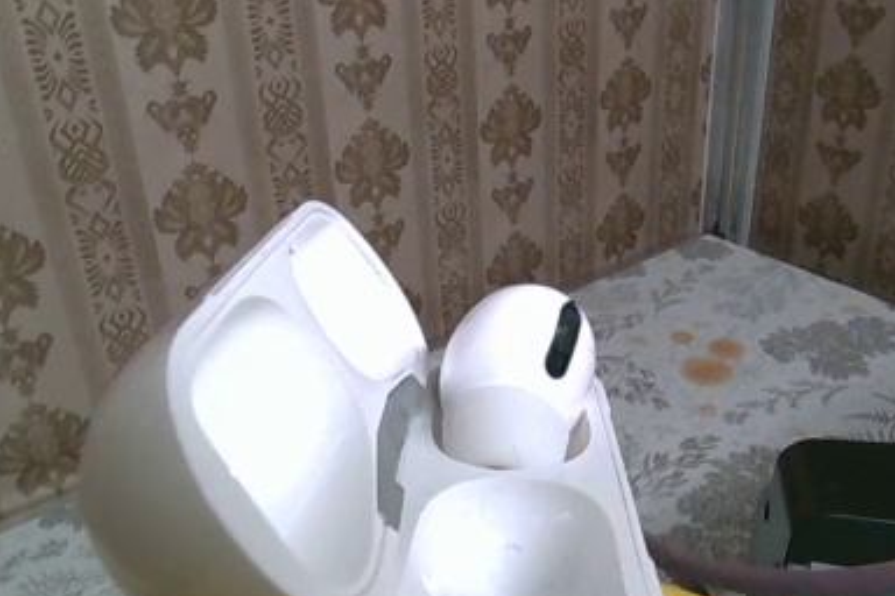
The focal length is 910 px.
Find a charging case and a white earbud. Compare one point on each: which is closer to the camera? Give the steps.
Charging case: at (271, 494), depth ≈ 5.4 cm
White earbud: at (518, 355), depth ≈ 8.5 cm
Comparison: 5.4 < 8.5
Answer: charging case
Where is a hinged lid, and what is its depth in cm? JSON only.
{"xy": [229, 459], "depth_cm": 5.2}
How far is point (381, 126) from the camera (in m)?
0.709
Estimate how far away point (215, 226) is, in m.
0.652
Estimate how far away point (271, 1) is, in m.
0.618
